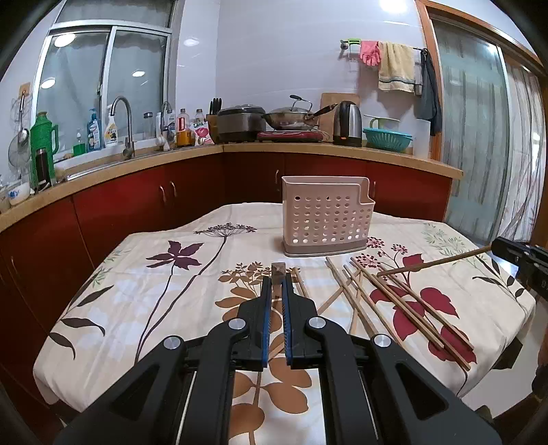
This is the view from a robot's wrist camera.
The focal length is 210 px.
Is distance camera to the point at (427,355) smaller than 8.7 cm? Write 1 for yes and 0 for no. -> 0
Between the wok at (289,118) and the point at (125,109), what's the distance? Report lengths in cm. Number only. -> 105.8
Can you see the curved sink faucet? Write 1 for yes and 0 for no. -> 1
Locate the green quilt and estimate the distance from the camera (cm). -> no green quilt in view
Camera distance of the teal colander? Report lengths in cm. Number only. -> 89.4
